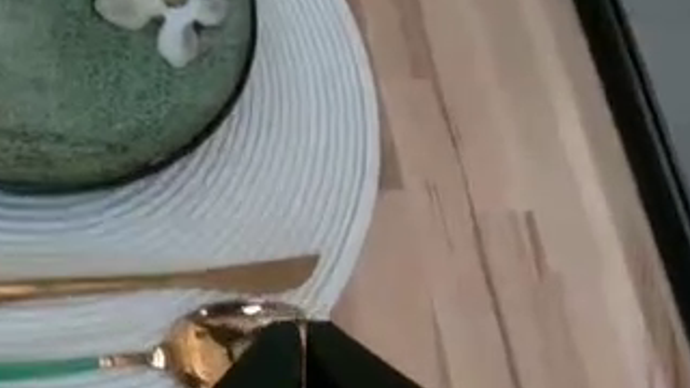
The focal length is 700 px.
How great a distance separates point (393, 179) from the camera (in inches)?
15.27

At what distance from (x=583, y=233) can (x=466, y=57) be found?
0.128 metres

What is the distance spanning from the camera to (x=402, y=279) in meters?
0.366

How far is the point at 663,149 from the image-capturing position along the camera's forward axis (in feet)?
1.613

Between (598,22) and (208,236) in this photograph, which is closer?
(208,236)

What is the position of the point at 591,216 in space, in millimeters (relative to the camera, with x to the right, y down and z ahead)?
(149, 15, 456)

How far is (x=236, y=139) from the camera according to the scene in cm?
34.4

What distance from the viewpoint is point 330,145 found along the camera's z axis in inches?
14.64

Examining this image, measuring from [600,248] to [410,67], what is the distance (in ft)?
0.523

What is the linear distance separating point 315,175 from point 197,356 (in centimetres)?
11.5

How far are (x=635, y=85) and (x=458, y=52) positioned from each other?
5.23 inches

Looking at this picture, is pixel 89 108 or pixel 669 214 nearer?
pixel 89 108

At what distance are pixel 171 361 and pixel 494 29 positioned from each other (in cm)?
30.9

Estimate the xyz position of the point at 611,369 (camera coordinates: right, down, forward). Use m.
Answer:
(0.149, 0.100, 0.417)

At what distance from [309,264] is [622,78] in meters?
0.284

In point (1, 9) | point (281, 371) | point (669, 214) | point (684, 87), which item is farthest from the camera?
point (684, 87)

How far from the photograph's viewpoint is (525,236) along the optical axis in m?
0.422

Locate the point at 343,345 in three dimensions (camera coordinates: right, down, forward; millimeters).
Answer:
(0, 20, 91)

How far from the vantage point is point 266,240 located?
1.089ft

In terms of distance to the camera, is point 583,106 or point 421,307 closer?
point 421,307

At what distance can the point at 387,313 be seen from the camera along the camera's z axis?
354 mm

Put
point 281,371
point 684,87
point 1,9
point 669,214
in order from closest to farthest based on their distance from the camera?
1. point 281,371
2. point 1,9
3. point 669,214
4. point 684,87

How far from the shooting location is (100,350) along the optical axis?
0.273 meters
